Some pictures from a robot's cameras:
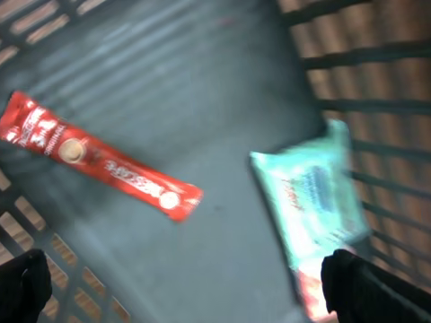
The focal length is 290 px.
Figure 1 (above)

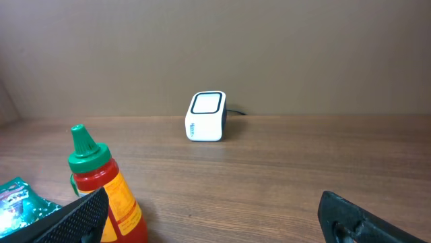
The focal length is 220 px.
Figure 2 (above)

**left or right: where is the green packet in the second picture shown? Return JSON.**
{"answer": "left"}

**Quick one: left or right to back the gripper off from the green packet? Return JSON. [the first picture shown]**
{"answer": "left"}

